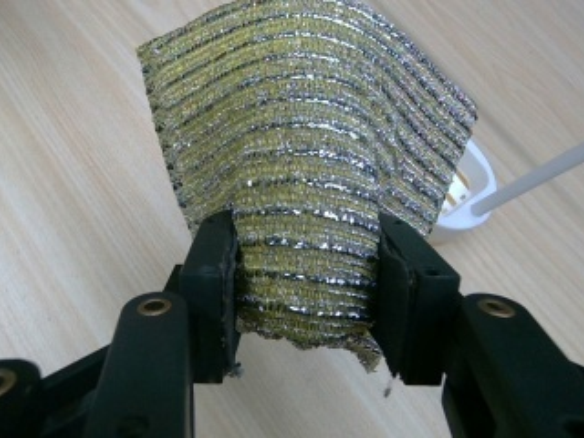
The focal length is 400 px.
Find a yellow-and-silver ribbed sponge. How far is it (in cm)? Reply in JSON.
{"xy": [312, 119], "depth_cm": 9.1}
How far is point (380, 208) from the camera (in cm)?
10.2
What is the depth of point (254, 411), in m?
0.18
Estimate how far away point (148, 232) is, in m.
0.20
